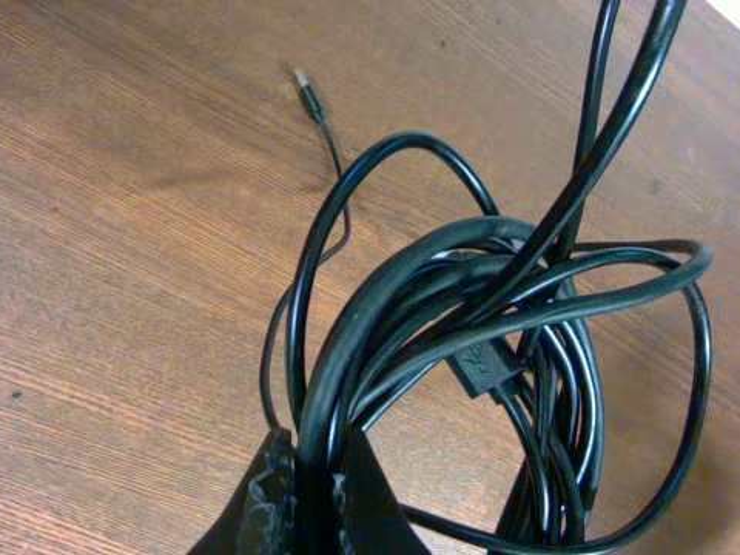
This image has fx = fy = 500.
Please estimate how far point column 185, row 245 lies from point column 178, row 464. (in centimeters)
approx. 11.5 centimeters
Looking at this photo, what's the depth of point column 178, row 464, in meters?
approx. 0.248 meters
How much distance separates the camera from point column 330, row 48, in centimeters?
approx. 33.6 centimeters
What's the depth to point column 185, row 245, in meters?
approx. 0.270 meters
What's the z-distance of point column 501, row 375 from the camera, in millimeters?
approx. 121 millimeters
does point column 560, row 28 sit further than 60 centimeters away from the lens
no
